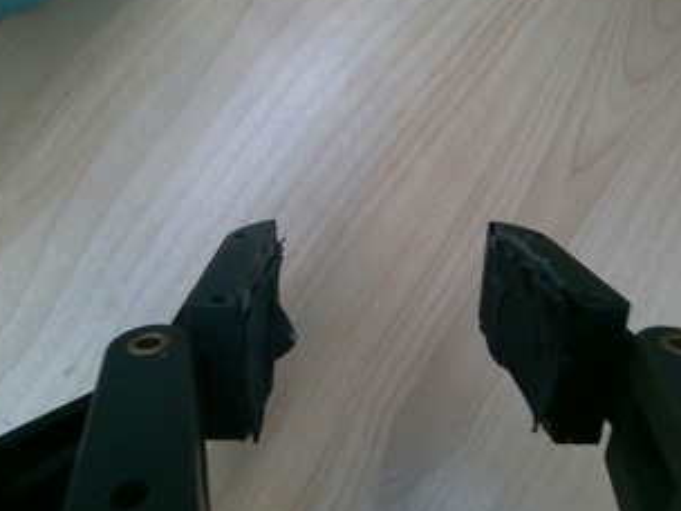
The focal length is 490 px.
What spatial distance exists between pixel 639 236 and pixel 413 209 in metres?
0.084

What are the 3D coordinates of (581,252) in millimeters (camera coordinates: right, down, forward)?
(83, -1, 167)

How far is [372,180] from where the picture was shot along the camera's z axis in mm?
159

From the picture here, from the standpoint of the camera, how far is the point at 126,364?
6.7 cm

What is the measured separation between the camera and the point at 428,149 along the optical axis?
16.4 cm

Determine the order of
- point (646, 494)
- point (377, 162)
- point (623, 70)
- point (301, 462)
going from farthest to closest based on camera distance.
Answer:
point (623, 70) > point (377, 162) > point (301, 462) > point (646, 494)

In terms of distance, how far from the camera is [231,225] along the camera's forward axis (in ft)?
0.485

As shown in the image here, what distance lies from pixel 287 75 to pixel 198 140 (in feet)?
0.122

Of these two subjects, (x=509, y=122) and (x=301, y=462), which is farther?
(x=509, y=122)

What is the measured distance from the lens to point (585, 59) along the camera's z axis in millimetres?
183

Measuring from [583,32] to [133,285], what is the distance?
185 millimetres

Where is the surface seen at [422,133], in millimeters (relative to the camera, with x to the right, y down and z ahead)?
(28, -41, 165)

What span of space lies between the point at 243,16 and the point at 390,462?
15.0 cm

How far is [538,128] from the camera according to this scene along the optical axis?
0.570 ft

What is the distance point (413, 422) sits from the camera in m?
0.146

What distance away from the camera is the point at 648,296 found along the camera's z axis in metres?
0.169

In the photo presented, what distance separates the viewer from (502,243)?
0.098m

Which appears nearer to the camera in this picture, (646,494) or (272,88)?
(646,494)

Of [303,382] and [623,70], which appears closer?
[303,382]

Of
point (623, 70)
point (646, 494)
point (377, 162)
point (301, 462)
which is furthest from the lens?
point (623, 70)

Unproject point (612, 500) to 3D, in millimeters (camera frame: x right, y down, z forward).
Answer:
(85, 77, 153)

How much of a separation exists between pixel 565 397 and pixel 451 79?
126 mm

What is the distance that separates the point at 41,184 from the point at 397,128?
4.39 inches
